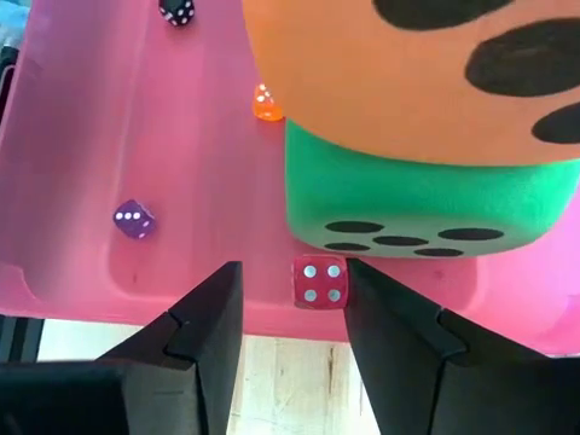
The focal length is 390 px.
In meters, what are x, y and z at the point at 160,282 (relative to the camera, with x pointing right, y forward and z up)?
(-0.059, 0.176, -0.029)

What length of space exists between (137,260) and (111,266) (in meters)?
0.012

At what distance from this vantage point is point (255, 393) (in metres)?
0.160

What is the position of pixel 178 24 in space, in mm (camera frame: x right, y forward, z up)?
(-60, 207, 104)

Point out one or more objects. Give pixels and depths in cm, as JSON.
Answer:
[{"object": "orange-red die", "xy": [446, 73], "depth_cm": 6.2}, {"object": "tray", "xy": [71, 181], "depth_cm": 16.7}]

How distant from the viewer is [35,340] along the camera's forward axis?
0.172m

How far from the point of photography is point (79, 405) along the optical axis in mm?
35

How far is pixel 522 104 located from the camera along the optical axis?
0.223 feet

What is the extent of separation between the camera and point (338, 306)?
0.104m

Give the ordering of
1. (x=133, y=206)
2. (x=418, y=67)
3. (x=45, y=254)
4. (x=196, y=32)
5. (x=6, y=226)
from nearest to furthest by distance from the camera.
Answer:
(x=418, y=67) < (x=6, y=226) < (x=45, y=254) < (x=133, y=206) < (x=196, y=32)

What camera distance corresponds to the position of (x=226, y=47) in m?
0.203

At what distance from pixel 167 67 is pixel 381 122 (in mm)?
161

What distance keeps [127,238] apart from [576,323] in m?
0.190

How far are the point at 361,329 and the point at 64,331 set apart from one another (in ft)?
0.480

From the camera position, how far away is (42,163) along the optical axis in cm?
14.9

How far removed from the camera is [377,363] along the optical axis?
84mm

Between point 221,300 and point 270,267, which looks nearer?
point 221,300

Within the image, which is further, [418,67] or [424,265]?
[424,265]
